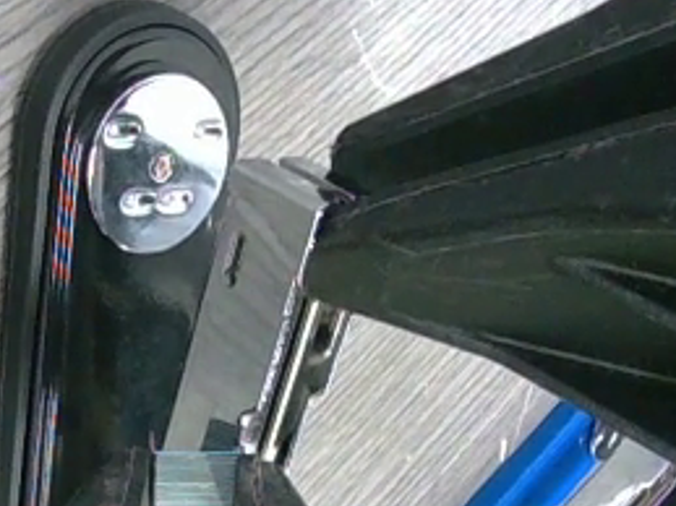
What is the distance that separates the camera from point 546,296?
0.411ft

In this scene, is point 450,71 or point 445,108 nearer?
point 445,108

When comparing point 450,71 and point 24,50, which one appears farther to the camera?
point 450,71

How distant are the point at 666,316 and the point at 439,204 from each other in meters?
0.028

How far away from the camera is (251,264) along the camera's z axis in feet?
0.466

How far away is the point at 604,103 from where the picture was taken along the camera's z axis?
12.3cm

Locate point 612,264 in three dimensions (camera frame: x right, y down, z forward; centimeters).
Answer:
(3.0, 0.2, 11.8)

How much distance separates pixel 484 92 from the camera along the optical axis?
128 mm

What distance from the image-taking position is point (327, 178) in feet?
0.474

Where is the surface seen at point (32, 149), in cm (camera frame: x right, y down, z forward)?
(-4.5, -1.5, 14.8)

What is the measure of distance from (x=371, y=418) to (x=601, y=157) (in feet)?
0.503

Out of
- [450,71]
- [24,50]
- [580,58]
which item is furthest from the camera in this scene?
[450,71]

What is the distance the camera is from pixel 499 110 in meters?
0.127

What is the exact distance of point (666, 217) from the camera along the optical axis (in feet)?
0.337

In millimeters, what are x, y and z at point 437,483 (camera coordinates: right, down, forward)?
(28, 66, 292)

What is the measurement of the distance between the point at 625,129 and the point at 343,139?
42mm

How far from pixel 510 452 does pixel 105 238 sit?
199 millimetres

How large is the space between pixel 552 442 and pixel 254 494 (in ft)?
0.739

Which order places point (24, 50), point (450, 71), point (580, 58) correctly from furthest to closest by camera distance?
point (450, 71) → point (24, 50) → point (580, 58)

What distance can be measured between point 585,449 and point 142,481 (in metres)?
0.239

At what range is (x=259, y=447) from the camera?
148 mm

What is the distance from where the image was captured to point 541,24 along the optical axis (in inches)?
10.04
